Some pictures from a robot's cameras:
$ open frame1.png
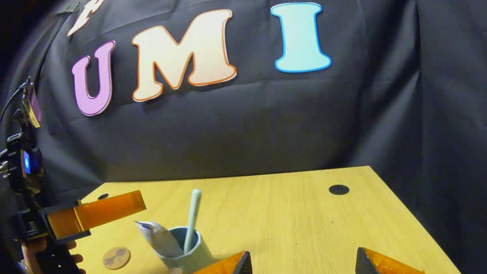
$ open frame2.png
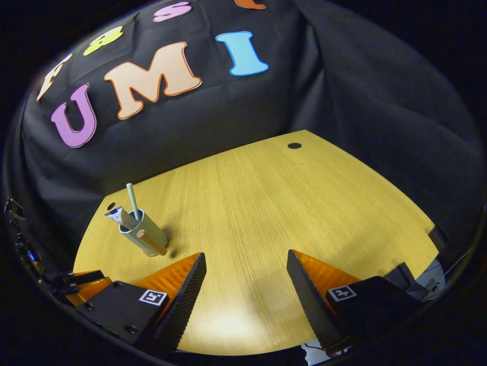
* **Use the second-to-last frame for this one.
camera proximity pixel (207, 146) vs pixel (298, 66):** Pixel (298, 66)
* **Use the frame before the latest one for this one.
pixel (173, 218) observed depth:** 0.487 m
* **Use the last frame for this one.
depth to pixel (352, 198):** 0.363 m
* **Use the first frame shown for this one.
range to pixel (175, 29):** 0.602 m
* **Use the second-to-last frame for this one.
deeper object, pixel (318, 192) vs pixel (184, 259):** Pixel (318, 192)
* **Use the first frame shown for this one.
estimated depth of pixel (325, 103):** 0.599 m
